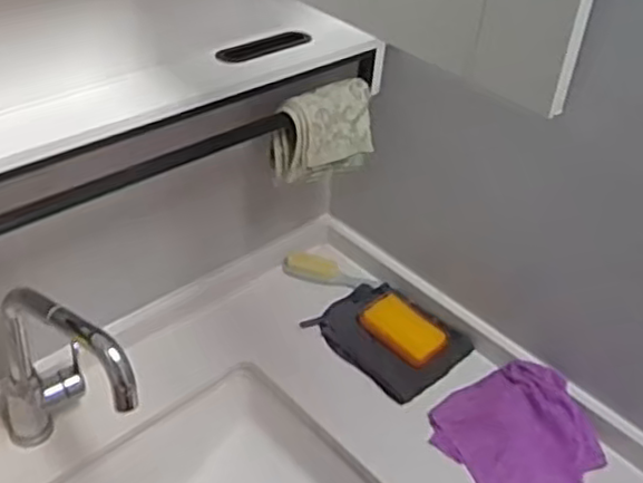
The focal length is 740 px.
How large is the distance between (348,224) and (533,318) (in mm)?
320

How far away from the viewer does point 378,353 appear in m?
1.034

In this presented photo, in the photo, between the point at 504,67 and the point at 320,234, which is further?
the point at 320,234

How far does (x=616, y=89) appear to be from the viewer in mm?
726

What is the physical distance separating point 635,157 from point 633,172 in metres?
0.022

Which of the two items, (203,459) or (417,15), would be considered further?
(203,459)

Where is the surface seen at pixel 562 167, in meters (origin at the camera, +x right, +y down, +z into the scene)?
(0.278, -0.086, 0.856)

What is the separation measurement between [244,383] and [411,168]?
0.371 m

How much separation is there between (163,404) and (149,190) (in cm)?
28.1

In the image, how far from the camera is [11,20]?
72.8cm

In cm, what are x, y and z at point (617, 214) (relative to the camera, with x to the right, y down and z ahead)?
(33.0, -3.2, 83.5)

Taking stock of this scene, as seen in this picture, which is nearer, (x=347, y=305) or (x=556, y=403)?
(x=556, y=403)

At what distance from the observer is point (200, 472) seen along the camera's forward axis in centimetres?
100.8

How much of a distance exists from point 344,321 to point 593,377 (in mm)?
331

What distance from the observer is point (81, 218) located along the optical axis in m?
0.967

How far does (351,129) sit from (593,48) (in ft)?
1.045

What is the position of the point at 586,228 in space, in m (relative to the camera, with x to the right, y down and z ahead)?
(0.312, -0.018, 0.883)

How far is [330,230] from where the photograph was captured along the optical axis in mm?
1190

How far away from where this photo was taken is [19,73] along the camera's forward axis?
0.750m

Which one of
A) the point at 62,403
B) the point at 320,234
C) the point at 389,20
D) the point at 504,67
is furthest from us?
the point at 320,234

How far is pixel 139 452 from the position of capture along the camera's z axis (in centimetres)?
100.6

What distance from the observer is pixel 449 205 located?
104.1 cm

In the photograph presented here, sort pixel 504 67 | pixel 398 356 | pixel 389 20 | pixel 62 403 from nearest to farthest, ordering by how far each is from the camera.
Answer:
pixel 504 67 < pixel 389 20 < pixel 62 403 < pixel 398 356
